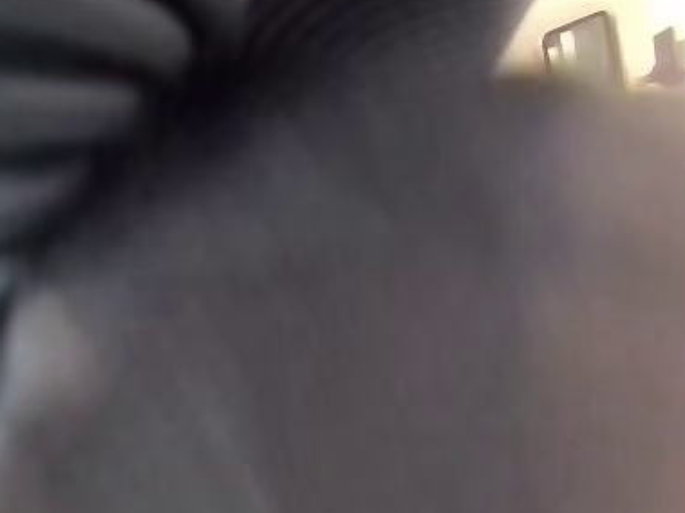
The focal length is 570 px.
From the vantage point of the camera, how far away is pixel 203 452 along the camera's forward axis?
0.088m

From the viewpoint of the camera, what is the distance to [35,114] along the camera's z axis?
85mm

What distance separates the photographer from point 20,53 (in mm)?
80

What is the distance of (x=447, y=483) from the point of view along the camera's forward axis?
3.73 inches

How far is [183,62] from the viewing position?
105mm

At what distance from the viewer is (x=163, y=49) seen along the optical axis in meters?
0.099

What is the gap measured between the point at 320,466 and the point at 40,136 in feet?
0.230

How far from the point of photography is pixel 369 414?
0.098 metres

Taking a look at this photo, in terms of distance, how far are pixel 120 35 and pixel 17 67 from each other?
1.7 centimetres

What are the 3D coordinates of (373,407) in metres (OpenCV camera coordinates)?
(0.005, 0.026, 0.098)

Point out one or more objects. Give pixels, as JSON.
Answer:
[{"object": "black cloth", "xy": [396, 429]}]

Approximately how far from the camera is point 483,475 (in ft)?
0.317

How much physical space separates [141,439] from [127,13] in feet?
0.220

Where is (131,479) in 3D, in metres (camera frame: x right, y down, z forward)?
(-0.034, 0.036, 0.084)

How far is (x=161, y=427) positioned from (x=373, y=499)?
0.037 metres
